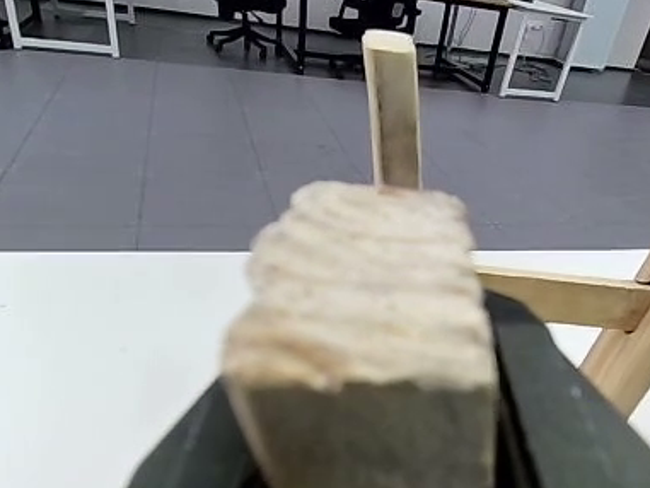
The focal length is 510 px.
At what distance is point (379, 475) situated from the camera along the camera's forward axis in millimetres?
59

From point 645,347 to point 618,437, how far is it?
0.606 feet

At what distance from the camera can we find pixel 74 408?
315 mm

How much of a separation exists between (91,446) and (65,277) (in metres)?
0.17

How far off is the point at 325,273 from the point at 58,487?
0.28 meters

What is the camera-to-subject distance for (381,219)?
77mm

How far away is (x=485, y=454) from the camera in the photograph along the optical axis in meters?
0.06

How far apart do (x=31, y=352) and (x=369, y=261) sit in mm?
350

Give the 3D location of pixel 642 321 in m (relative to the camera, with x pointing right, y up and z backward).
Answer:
(0.135, -0.033, -0.210)

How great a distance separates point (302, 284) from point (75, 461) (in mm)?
280

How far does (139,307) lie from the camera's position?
0.40m

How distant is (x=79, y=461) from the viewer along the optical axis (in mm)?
284

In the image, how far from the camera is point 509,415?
0.193ft

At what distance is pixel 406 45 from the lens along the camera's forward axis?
145mm

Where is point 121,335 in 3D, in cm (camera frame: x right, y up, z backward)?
(-14.3, -6.5, -37.1)

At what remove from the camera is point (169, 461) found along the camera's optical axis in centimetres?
6.0

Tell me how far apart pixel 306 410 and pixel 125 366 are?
0.33 m

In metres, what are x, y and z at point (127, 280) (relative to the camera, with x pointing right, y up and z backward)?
(-0.158, -0.030, -0.422)
